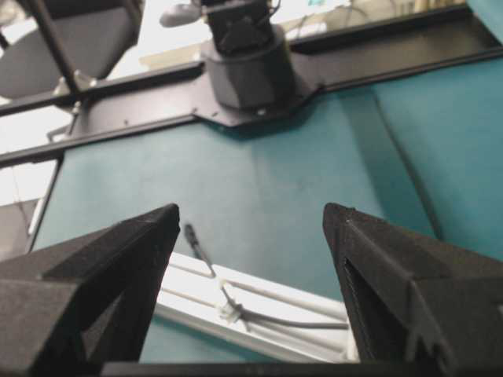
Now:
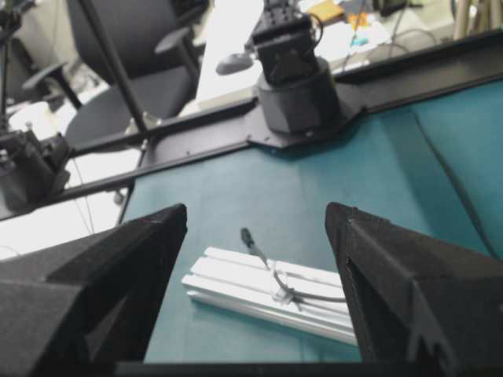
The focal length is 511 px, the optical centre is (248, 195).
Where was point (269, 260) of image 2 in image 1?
[214, 265]
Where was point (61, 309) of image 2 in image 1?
on the gripper
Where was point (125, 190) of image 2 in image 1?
[53, 162]
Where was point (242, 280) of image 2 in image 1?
[185, 286]
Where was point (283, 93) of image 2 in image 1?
[234, 66]
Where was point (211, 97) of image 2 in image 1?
[154, 53]
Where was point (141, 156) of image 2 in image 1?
[73, 122]
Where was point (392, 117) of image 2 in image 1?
[351, 97]
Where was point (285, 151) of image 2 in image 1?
[235, 130]
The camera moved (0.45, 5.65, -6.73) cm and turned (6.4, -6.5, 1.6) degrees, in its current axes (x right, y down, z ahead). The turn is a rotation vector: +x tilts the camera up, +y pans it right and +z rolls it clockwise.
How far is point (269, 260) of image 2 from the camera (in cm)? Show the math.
Same point in image 1: (214, 265)
Lens distortion: small
Without the rotation = (214, 265) rotated by (-6.4, 6.5, -1.6) degrees = (275, 324)
Shift in y = 324 − 260 = 64 px
Pixels from centre = 324 − 195 = 129 px
Depth = (focal length × move down − pixels from centre × move ahead) ÷ shift = (511 × 5.65 − 129 × (-6.73)) ÷ 64 = (2887.15 − (-868.17)) ÷ 64 = 3755.32 ÷ 64 = 58.7 cm
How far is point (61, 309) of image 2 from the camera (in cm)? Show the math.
Same point in image 1: it moves with the camera, so can't triangulate
Estimated depth ≈ 7.6 cm
